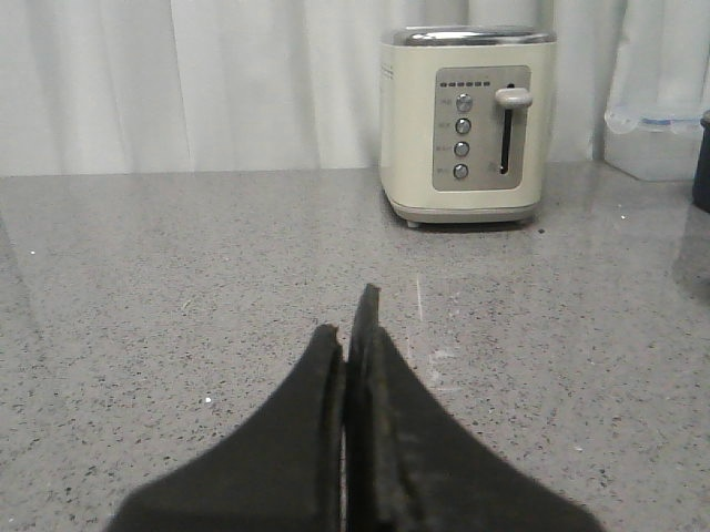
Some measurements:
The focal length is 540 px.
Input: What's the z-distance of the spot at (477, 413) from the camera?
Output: 28.7 centimetres or so.
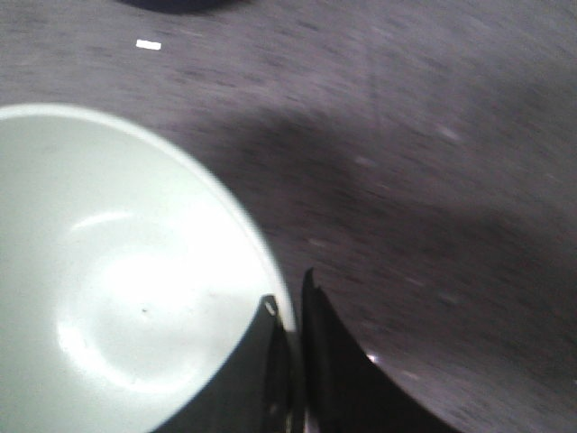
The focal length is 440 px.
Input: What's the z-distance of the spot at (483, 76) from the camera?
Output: 19.6 centimetres or so.
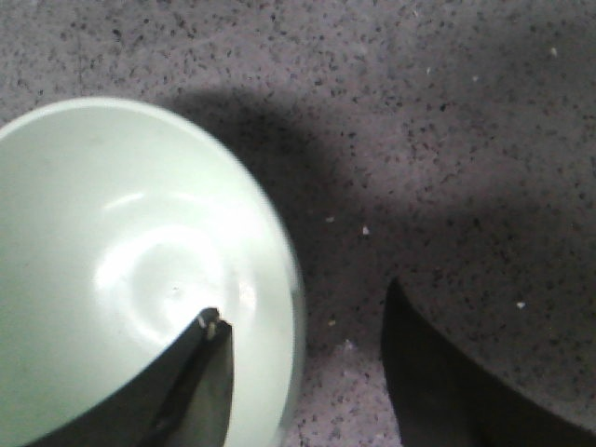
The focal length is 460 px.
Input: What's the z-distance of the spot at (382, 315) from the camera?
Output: 10.2 centimetres or so.
